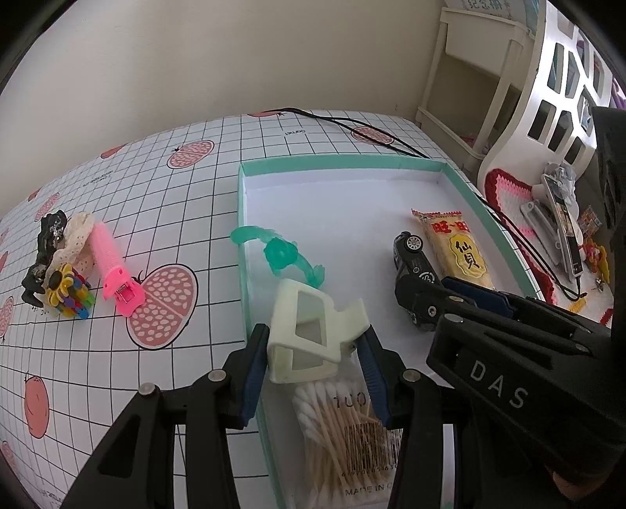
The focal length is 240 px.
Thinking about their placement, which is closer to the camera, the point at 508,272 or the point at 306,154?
the point at 508,272

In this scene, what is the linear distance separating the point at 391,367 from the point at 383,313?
7.8cm

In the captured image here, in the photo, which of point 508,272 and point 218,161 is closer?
point 508,272

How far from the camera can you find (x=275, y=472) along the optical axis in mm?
90

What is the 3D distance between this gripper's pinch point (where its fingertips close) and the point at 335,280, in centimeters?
4.8

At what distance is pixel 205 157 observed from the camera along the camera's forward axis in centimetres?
25.0

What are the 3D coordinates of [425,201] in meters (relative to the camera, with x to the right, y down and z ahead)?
(0.117, -0.071, 0.224)

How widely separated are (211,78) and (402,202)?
40.1 centimetres

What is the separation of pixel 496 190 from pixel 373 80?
1.064ft

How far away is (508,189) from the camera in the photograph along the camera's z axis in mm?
260

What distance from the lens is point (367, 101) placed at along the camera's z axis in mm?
408

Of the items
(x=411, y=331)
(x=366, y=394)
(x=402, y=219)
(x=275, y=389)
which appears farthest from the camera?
(x=402, y=219)

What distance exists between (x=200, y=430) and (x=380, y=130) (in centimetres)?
39.9

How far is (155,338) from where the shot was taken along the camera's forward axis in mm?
135

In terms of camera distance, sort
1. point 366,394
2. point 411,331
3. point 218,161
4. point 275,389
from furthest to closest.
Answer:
point 218,161
point 411,331
point 275,389
point 366,394

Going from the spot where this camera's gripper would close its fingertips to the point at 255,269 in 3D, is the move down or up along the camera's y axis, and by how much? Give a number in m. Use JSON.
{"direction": "up", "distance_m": 0.034}

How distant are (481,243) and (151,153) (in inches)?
17.04

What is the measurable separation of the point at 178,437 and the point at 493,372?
159mm

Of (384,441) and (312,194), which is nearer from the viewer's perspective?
(384,441)

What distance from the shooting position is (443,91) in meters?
0.37

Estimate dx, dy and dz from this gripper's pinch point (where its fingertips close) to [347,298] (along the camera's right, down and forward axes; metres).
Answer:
(0.024, -0.015, 0.029)

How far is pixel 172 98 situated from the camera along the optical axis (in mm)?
310

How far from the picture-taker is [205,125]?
303 millimetres

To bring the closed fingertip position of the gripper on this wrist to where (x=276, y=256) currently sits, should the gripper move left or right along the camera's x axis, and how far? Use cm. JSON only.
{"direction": "left", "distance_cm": 1.9}

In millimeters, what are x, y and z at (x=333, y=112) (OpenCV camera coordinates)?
(34, -258, 337)

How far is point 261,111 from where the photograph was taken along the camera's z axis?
1.284 ft

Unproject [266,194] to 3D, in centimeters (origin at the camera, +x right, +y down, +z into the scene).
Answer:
(-4.2, -6.8, 20.8)
